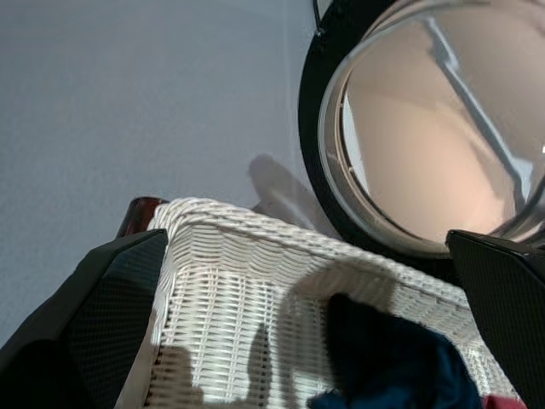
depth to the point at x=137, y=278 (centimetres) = 8.6
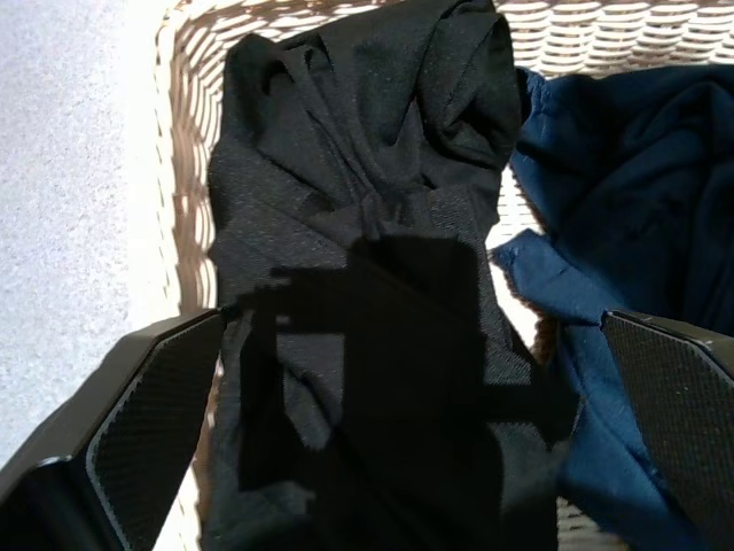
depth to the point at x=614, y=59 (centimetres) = 19.4
